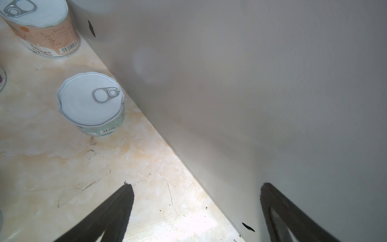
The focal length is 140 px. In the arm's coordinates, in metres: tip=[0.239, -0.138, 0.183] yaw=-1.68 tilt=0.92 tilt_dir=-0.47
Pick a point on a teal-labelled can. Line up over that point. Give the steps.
Teal-labelled can: at (92, 102)
Going straight down, the gripper lands at: (154, 180)
Error right in the picture ~ -0.101 m
Error up in the picture ~ 0.095 m
Picture right, in the arm's axes = (cos(yaw), sin(yaw)) = (cos(-1.68), sin(-1.68)) = (-0.109, -0.994)
Picture up, in the arm's axes = (-sin(yaw), cos(yaw)) = (0.994, -0.109)
Move = error right * picture right + error up * picture up = -0.101 * (-0.109, -0.994) + 0.095 * (0.994, -0.109) = (0.105, 0.090) m
Goal = tip + move = (0.239, -0.138) + (0.105, 0.090) = (0.344, -0.048) m
Distance to move = sqrt(0.105**2 + 0.090**2) = 0.138 m
Lined up already (within 0.02 m)? 0.138 >= 0.02, so no
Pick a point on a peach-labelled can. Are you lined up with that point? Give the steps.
Peach-labelled can: at (42, 27)
Going straight down, the gripper lands at: (154, 180)
Error right in the picture ~ -0.176 m
Error up in the picture ~ 0.183 m
Picture right, in the arm's axes = (cos(yaw), sin(yaw)) = (cos(-1.68), sin(-1.68)) = (-0.109, -0.994)
Picture up, in the arm's axes = (-sin(yaw), cos(yaw)) = (0.994, -0.109)
Move = error right * picture right + error up * picture up = -0.176 * (-0.109, -0.994) + 0.183 * (0.994, -0.109) = (0.201, 0.155) m
Goal = tip + move = (0.239, -0.138) + (0.201, 0.155) = (0.440, 0.017) m
Distance to move = sqrt(0.201**2 + 0.155**2) = 0.254 m
Lined up (within 0.02 m)? 0.254 >= 0.02, so no
